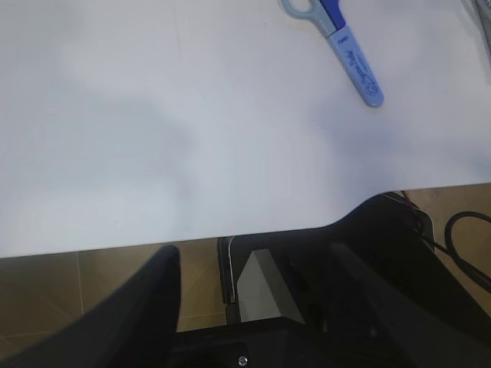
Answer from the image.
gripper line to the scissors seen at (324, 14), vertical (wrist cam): 8.1 cm up.
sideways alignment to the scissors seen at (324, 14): 5.8 cm right.
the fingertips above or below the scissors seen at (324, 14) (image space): Below.
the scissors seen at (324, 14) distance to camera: 29.7 cm.
